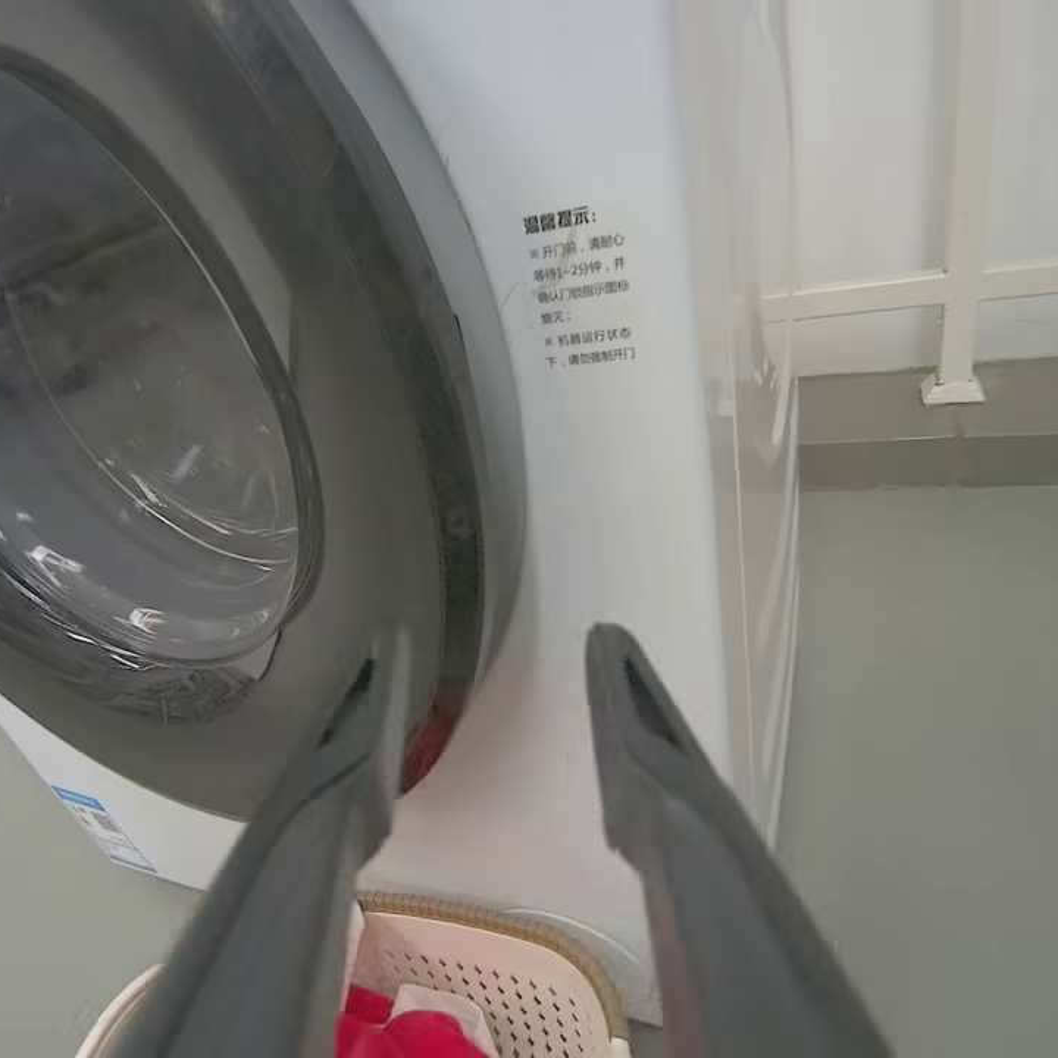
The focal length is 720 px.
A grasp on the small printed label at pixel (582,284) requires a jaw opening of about 3.7 centimetres.
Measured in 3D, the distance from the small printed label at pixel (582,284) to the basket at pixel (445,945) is 41.7 centimetres.
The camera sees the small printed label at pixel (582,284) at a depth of 23.2 centimetres.
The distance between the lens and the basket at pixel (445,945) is 47.3 centimetres.
